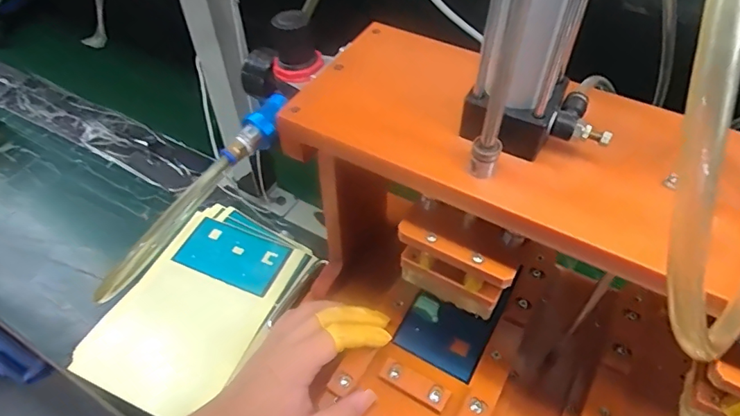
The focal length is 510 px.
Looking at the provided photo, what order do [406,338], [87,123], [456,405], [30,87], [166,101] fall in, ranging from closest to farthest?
[456,405] → [406,338] → [87,123] → [30,87] → [166,101]

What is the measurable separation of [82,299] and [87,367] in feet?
0.473

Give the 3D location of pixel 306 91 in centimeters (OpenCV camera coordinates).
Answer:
(-4.1, -7.6, 32.7)

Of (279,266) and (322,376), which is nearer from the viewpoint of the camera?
(322,376)

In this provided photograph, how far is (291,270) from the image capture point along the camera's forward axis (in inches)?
23.41

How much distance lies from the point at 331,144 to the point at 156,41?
102.3 cm

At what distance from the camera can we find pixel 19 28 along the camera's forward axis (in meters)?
0.997

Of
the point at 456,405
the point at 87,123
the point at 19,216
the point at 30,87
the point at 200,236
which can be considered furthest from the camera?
the point at 30,87

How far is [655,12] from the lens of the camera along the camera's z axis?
1.102 meters

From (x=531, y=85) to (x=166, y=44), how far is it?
111.4 centimetres

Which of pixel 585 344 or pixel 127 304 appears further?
pixel 127 304

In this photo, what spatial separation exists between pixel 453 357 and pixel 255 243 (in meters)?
0.297

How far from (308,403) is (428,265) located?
15.1 cm

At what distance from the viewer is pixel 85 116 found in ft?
2.911

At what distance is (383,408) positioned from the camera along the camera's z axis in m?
0.397

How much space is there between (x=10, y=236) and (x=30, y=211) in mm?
56

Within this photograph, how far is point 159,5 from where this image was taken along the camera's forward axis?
1.039m

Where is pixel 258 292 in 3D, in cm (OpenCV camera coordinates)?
(-12.9, 9.7, 58.3)

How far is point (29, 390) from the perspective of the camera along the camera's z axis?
138.5 cm

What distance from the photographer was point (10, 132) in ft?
2.927

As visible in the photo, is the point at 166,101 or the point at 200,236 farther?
the point at 166,101

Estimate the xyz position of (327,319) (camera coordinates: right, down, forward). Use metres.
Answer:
(-0.035, 0.090, 0.410)

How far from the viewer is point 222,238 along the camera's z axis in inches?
24.69
